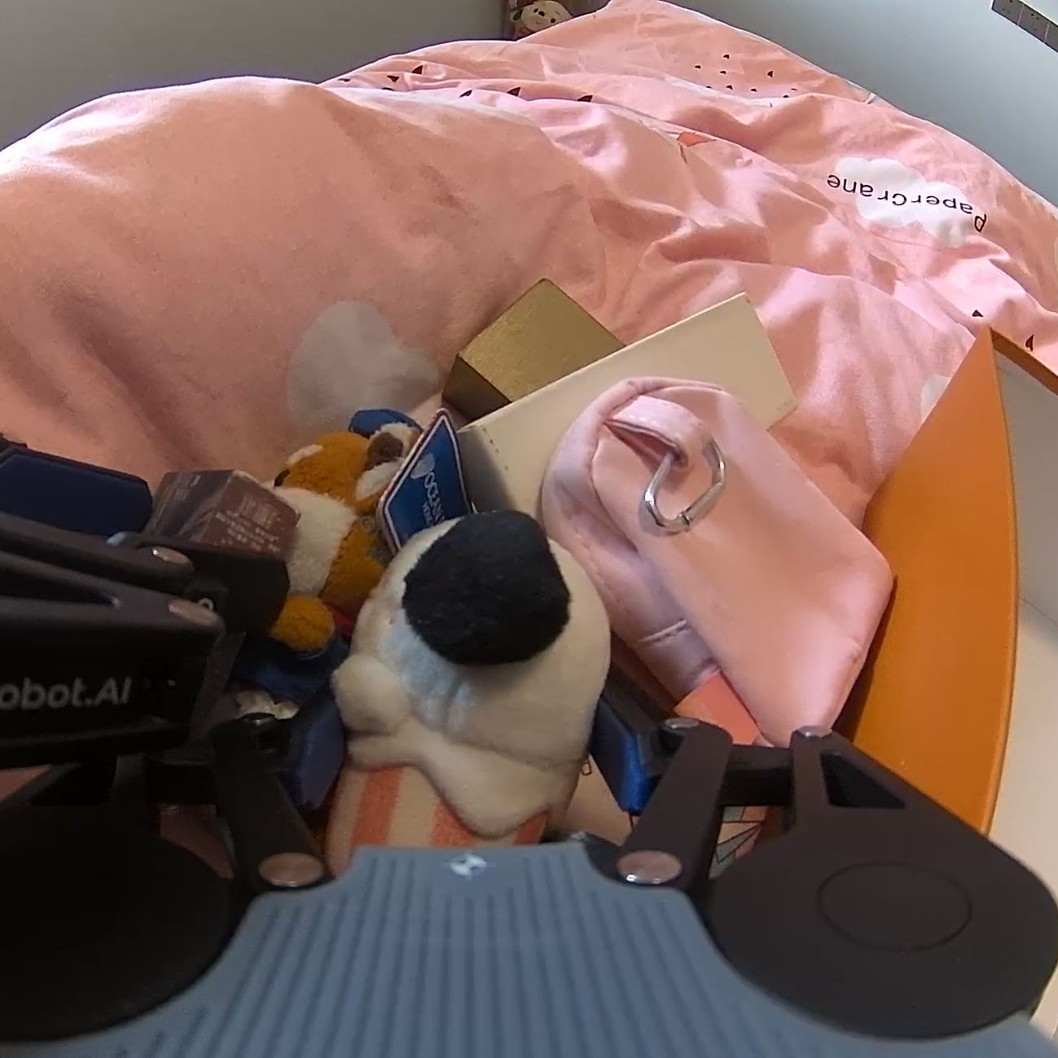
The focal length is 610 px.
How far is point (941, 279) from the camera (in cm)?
37.9
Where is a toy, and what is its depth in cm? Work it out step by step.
Pixel: (471, 681)
Edges: (332, 688), (598, 696)
Apparent span = sqrt((598 - 332)^2 + (696 - 688)^2) = 266 px
Physical span: about 5.4 cm
Distance = focal length * physical span / apparent span = 610 * 5.4 / 266 = 12.4 cm
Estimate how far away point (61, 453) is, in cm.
14.7
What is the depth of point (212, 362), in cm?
17.4
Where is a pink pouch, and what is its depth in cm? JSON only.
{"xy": [760, 585], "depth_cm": 16.4}
